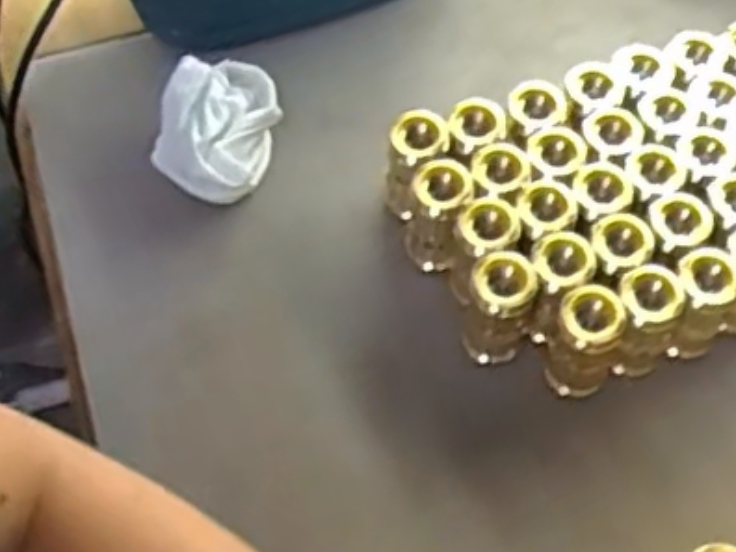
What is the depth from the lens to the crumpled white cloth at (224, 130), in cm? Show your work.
Opposite edges: (234, 60), (199, 200)
Real size across the view ~ 8.2 cm
Apparent size = sqrt((234 - 199)**2 + (200 - 60)**2) = 144 px
Focal length ~ 1070 px
Distance = focal length * real size / apparent size = 1070 * 8.2 / 144 = 60.9 cm
